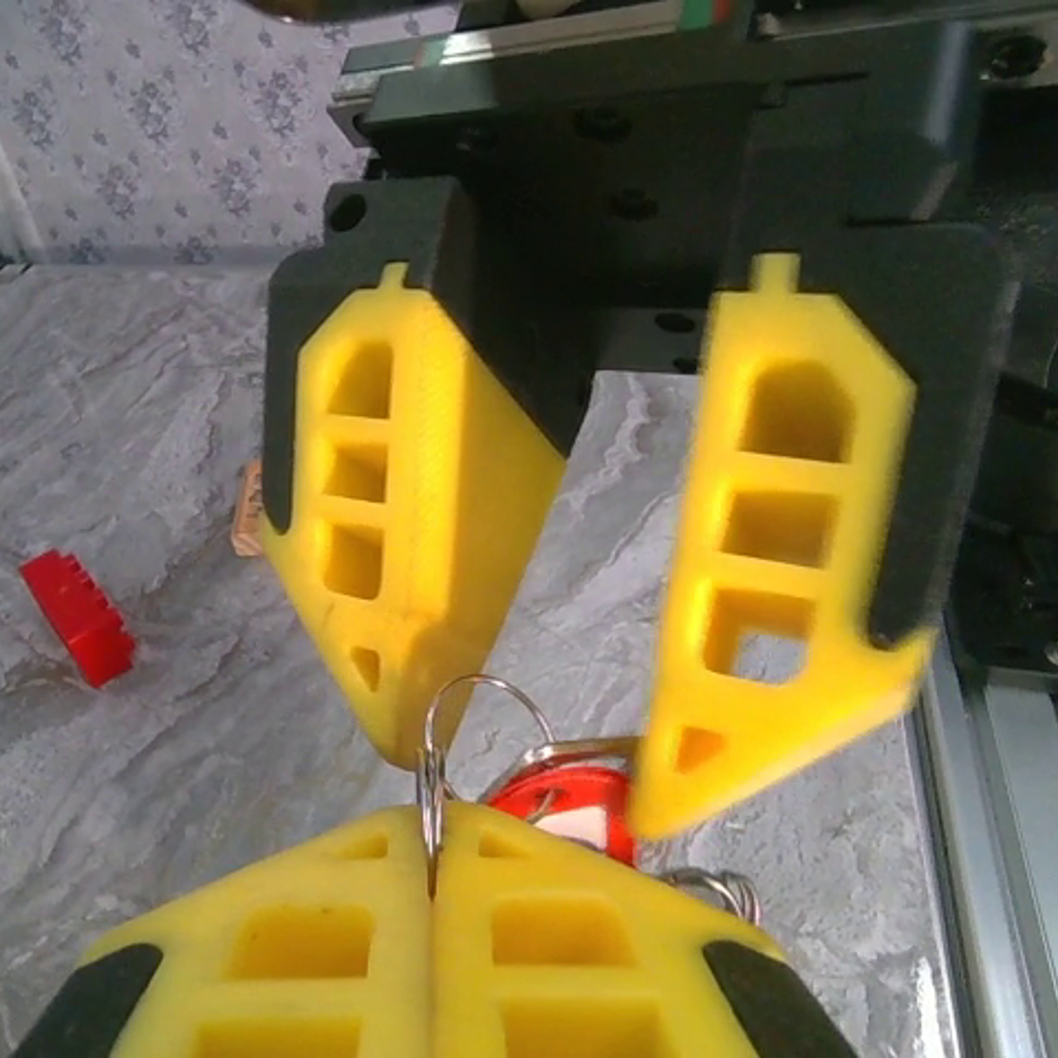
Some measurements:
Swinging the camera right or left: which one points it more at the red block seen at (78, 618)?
Left
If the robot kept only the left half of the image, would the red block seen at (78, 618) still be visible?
Yes
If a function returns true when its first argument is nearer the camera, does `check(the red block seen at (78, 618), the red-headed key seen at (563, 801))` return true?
No
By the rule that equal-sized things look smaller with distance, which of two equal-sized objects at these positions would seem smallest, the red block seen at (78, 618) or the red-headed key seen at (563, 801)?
The red block
